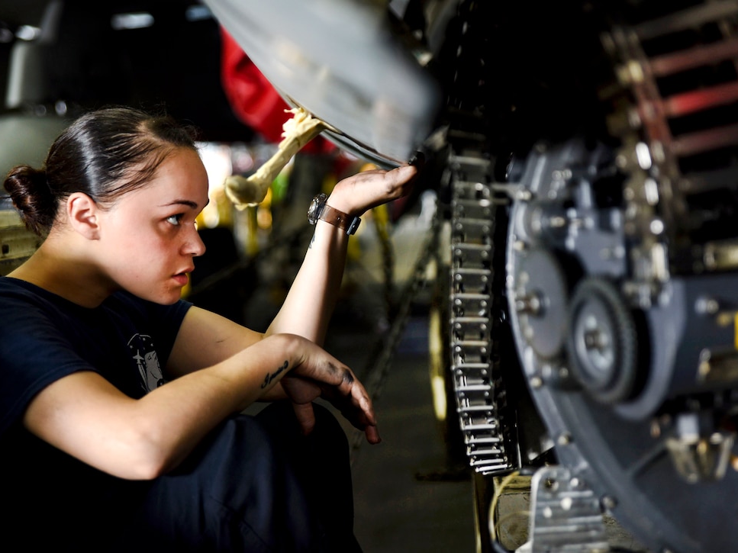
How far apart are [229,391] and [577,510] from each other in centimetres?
35

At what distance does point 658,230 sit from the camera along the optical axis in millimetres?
547

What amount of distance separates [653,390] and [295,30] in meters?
0.39

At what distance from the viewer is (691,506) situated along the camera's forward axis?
612 mm

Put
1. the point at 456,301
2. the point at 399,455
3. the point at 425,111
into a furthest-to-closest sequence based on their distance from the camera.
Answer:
the point at 399,455
the point at 456,301
the point at 425,111

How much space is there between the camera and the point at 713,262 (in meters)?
0.54

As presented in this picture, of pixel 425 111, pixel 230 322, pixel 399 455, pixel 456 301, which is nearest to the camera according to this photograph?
pixel 425 111

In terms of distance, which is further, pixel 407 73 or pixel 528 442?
pixel 528 442

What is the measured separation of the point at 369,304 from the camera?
15.4ft

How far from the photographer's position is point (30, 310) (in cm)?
75

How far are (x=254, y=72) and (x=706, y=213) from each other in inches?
91.9

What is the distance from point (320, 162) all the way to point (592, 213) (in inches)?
152

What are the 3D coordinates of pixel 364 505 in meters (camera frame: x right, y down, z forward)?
(-0.01, 0.50, 1.63)

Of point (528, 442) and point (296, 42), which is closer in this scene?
point (296, 42)

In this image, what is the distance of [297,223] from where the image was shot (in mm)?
4520

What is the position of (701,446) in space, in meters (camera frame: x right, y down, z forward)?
(0.26, 0.13, 0.59)

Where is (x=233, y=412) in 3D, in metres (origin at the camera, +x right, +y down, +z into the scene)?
(-0.14, 0.14, 0.78)

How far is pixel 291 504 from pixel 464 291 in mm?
283

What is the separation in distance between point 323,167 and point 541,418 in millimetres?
3737

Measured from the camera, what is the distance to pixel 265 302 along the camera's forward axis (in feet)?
16.2

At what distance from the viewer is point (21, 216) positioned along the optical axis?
3.04 feet

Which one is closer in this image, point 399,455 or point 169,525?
point 169,525

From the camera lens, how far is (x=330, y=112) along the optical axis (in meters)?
0.68
